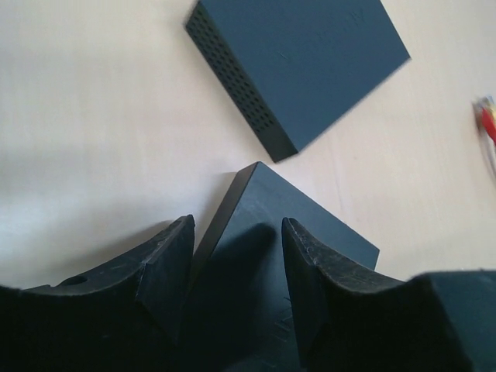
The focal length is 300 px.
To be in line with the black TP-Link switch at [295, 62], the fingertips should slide 3.3 cm to the right.
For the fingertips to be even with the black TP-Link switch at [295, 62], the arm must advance 9.0 cm.
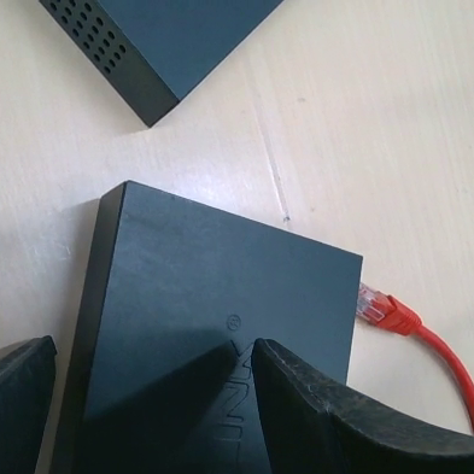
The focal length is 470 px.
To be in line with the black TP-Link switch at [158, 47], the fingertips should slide 0.2 cm to the right.
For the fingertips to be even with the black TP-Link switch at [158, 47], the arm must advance 6.9 cm.
